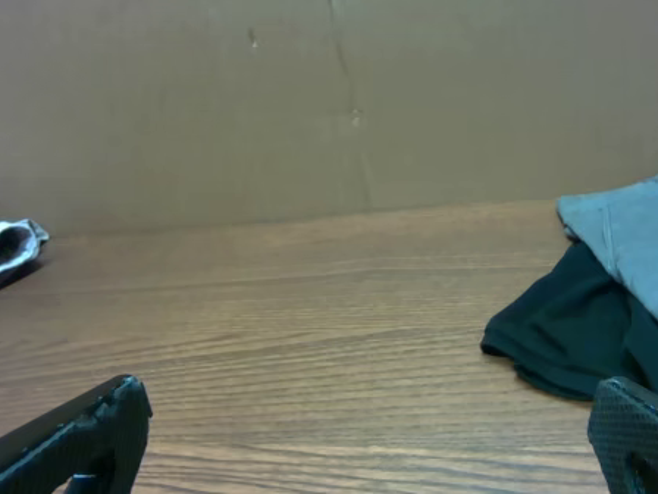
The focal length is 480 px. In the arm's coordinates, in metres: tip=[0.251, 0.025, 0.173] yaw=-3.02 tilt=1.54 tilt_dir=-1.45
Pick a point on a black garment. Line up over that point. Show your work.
Black garment: pixel (576, 333)
Where the gripper would land: below the image
Gap right in the image ≈ 0.126 m
Gap up in the image ≈ 0.207 m
Image right, in the arm's axes = (cos(yaw), sin(yaw)) = (cos(-3.02), sin(-3.02)) = (-0.993, -0.121)
Image up, in the arm's axes = (-sin(yaw), cos(yaw)) = (0.121, -0.993)
Move = gap right × image right + gap up × image up = 0.126 × (-0.993, -0.121) + 0.207 × (0.121, -0.993) = (-0.100, -0.221) m
Target = tip + move = (0.251, 0.025) + (-0.100, -0.221) = (0.151, -0.196) m
Distance to move = √((-0.100)² + (-0.221)²) = 0.243 m
Lined up to begin with (within 0.02 m)? 0.243 ≥ 0.02, so no
